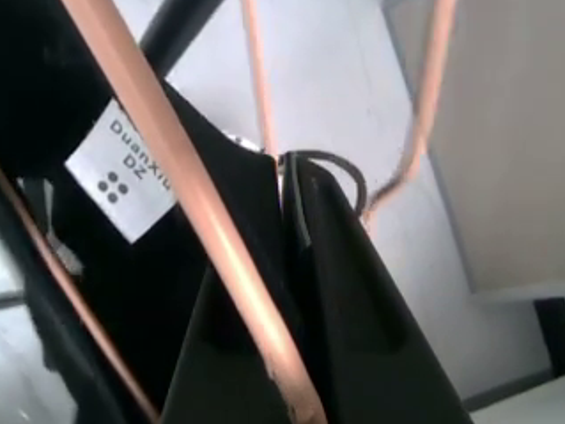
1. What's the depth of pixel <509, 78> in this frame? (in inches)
51.6 inches
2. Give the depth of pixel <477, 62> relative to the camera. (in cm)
136.4 centimetres
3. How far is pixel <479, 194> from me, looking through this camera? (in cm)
142.7 centimetres
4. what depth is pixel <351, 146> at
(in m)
1.415 metres
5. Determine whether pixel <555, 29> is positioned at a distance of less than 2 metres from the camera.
yes
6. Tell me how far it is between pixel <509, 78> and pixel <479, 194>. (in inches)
11.0 inches
